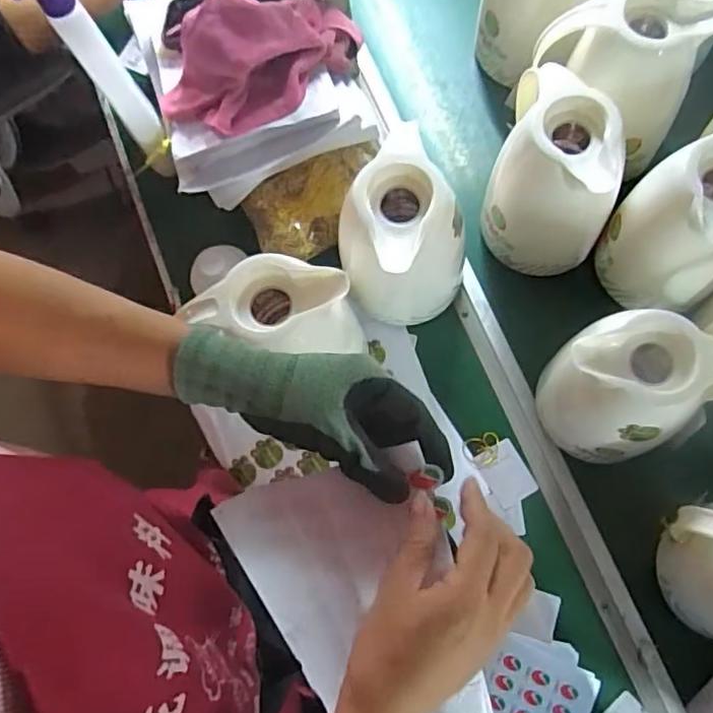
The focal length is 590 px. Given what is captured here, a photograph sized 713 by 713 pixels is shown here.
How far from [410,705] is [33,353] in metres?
0.31

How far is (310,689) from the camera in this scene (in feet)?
1.46

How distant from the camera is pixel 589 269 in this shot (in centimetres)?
73.5

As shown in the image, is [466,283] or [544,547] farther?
[466,283]

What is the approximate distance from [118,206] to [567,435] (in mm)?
1281

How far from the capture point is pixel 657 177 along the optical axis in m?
0.60

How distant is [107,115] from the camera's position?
0.88m

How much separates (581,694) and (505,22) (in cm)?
80.0

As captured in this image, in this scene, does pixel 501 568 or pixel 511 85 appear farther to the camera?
pixel 511 85

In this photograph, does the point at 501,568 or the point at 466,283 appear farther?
the point at 466,283

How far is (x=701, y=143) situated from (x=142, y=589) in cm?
61.3

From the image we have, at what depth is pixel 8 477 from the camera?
25.6cm

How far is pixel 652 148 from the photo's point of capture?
0.70 meters

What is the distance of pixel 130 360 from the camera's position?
1.244 feet

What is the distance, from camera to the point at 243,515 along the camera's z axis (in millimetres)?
408

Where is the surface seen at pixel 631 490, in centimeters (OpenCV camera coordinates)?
(47.1, 22.9, 95.8)

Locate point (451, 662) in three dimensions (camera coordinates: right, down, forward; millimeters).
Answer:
(50, 161, 294)

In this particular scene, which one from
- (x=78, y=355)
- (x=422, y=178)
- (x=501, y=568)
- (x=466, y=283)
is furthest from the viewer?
(x=466, y=283)

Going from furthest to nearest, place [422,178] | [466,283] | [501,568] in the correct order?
[466,283], [422,178], [501,568]

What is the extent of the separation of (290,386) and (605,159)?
1.358 ft

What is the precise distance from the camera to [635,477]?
37.85 inches

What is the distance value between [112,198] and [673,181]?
51.86 inches

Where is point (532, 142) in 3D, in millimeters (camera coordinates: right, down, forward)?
(182, -218, 604)
